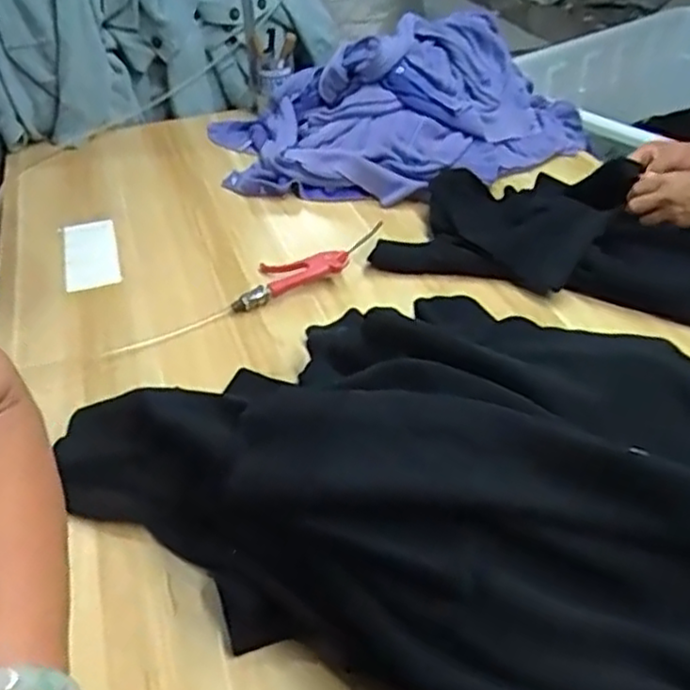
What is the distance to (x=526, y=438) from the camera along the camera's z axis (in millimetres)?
496

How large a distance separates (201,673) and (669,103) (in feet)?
7.01

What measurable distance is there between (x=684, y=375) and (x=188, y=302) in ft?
1.98

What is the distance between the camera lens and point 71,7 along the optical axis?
1.25 metres

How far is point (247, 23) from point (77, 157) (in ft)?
1.32

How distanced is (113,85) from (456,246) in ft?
2.59

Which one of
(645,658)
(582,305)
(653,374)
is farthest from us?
(582,305)

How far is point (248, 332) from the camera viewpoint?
0.87 m

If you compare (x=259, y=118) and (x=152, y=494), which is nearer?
(x=152, y=494)

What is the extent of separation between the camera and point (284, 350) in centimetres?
84.0

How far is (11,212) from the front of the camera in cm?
114.5

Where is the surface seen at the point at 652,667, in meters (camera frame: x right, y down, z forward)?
(0.184, 0.193, 0.431)

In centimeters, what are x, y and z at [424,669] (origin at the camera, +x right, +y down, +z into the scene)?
(5.2, 21.4, 47.1)

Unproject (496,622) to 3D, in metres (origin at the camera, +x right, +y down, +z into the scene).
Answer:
(0.096, 0.177, 0.455)

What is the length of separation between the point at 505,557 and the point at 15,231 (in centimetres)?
94.2

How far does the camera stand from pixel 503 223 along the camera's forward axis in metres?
1.03

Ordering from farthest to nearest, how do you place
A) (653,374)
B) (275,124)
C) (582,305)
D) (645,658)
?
(275,124), (582,305), (653,374), (645,658)

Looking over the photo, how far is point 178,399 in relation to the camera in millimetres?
653

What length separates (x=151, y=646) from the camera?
0.57 m

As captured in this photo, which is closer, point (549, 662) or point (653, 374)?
point (549, 662)

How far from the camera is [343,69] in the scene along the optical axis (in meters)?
1.20

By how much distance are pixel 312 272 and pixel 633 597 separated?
2.006 ft
